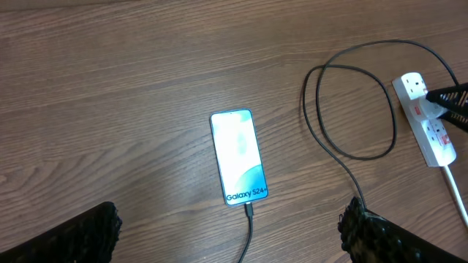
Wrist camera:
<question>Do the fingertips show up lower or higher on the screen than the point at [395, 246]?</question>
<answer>The fingertips are higher in the image.</answer>
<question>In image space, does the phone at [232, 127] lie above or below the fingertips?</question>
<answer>The phone at [232, 127] appears above the fingertips in the photo.</answer>
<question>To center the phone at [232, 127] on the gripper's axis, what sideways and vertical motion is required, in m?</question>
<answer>Go 0.003 metres left and 0.103 metres down.</answer>
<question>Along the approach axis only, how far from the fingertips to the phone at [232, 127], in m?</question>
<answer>Around 0.304 metres forward.</answer>
